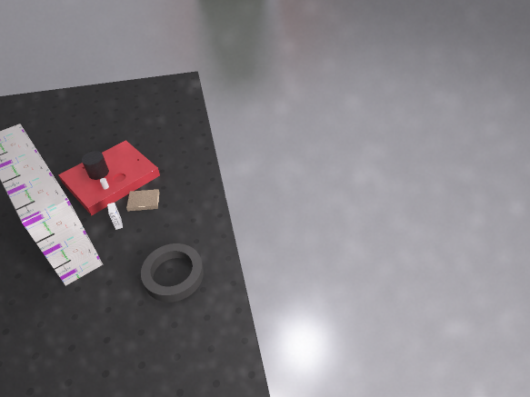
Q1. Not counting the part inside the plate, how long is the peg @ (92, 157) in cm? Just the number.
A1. 4.5

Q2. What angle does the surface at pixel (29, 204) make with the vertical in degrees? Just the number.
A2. 90

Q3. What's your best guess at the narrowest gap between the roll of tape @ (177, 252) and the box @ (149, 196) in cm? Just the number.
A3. 12.0

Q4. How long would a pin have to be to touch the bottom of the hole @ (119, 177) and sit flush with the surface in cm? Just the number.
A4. 0.7

